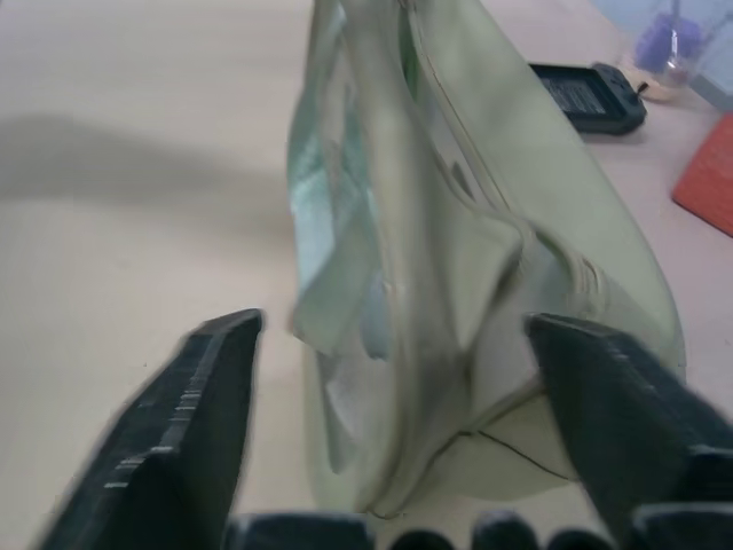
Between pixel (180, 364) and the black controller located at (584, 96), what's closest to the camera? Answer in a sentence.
Comparing how far pixel (180, 364) and the black controller located at (584, 96) are from the camera, the nearer is pixel (180, 364).

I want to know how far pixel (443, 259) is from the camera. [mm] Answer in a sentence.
In camera coordinates, pixel (443, 259) has a depth of 102 mm.

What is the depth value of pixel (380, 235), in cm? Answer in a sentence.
The camera sees pixel (380, 235) at a depth of 10.2 cm.

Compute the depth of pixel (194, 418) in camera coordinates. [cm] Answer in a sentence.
In this image, the depth of pixel (194, 418) is roughly 6.4 cm.

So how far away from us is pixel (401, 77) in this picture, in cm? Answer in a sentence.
The estimated depth of pixel (401, 77) from the camera is 13.3 cm.

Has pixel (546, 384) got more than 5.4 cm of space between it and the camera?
yes

